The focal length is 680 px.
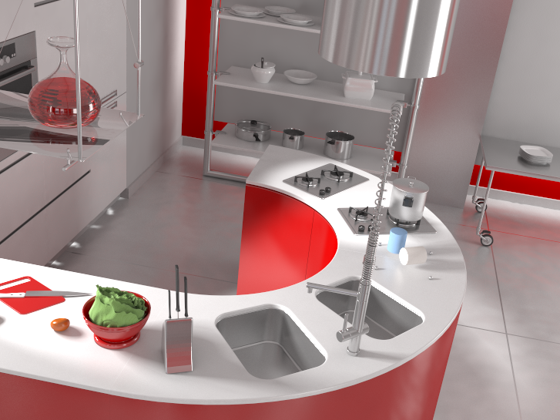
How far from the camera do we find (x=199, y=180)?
5.88 metres

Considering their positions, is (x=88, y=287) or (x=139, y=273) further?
(x=139, y=273)

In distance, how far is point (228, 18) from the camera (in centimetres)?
512

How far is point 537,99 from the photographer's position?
17.9ft

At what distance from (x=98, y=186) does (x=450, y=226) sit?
2.78 meters

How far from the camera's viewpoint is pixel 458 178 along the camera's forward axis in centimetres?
579

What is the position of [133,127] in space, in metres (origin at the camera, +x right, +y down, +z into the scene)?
(-1.12, -0.63, 5.33)

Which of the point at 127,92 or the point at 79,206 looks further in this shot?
the point at 127,92

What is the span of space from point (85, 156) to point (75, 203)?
8.85ft

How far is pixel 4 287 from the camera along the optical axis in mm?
2678

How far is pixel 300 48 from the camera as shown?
5.68m

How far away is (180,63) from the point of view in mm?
6165

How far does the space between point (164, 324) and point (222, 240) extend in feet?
8.83

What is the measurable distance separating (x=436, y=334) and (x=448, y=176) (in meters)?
3.36

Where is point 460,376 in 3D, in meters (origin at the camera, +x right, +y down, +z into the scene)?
(1.02, 0.94, 3.82)

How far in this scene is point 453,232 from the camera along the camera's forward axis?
5467 millimetres

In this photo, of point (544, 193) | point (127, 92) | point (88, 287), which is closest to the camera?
point (88, 287)

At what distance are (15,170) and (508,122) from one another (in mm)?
3819

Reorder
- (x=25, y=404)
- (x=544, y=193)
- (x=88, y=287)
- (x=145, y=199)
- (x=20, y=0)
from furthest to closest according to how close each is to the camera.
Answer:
(x=544, y=193) > (x=145, y=199) > (x=20, y=0) > (x=88, y=287) > (x=25, y=404)

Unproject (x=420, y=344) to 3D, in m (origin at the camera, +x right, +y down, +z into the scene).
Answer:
(0.54, 0.52, 2.58)

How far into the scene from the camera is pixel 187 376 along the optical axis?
2.31m

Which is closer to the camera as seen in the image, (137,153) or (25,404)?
(25,404)

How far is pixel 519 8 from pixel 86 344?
427 cm
